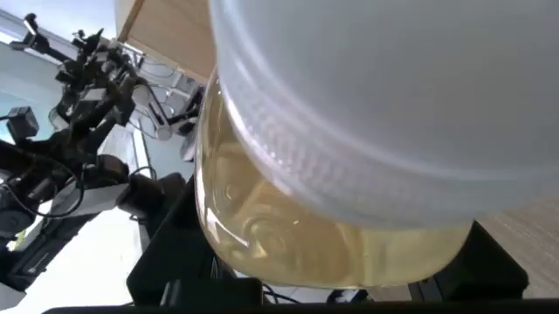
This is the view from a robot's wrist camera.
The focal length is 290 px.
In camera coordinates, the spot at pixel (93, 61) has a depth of 167.0 cm.
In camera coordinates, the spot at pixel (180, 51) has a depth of 76.0 cm.
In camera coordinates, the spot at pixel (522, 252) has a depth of 24.1 cm.
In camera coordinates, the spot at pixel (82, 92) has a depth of 146.4 cm.
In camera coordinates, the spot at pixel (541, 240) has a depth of 23.6 cm.
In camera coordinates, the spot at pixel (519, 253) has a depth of 24.2 cm.
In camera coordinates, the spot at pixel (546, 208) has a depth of 24.1 cm.
